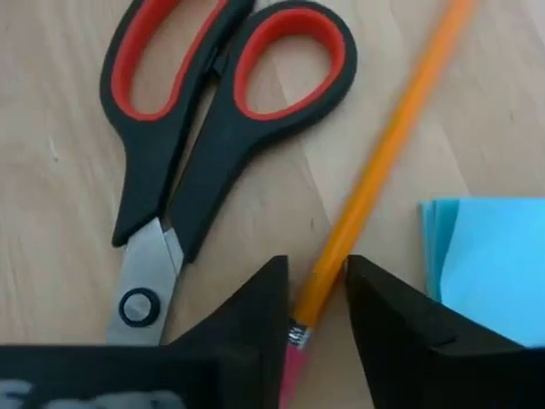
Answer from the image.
**Question:** the light-blue square notepad at 534,267 further than 21 cm from cam
**Answer:** No

**Question:** How far is the red-handled scissors at 203,135 from me, looking through this camera? Measure in cm. Number only.
**Answer:** 10

**Question:** How far is the orange pencil at 386,163 from me, looking through this camera? Measure in cm. Number only.
**Answer:** 10

**Question:** the point at 501,31 further from lens than the point at 3,309
**Answer:** Yes

